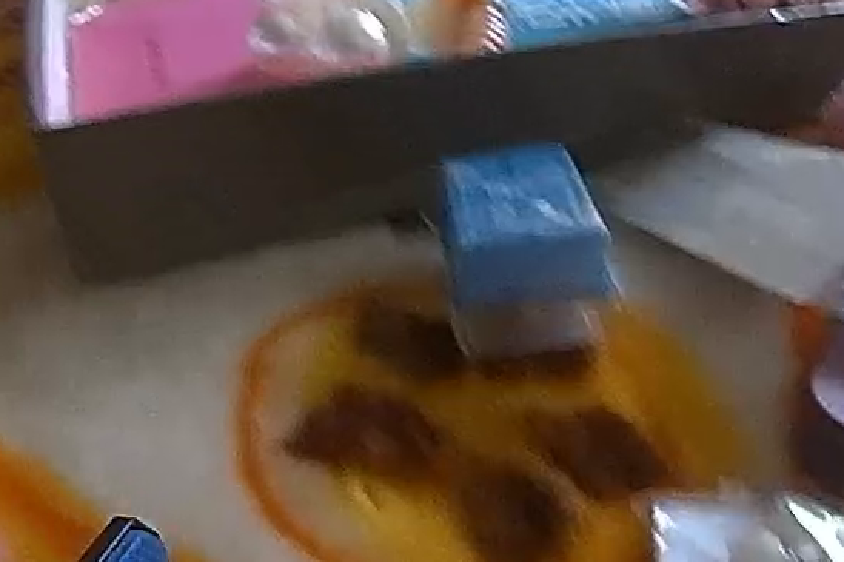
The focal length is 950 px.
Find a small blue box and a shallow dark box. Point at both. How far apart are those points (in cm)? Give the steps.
Small blue box: pixel (519, 225), depth ≈ 18.0 cm
Shallow dark box: pixel (151, 190), depth ≈ 19.0 cm
Difference across the image ≈ 8.0 cm
Depth difference = 19.0 - 18.0 = 1.0 cm
Straight-line distance = sqrt(difference across the image^2 + depth difference^2) = sqrt(8.0^2 + 1.0^2) = 8.1 cm
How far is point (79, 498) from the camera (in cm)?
14.9
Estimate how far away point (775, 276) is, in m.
0.185
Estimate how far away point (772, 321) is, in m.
0.206
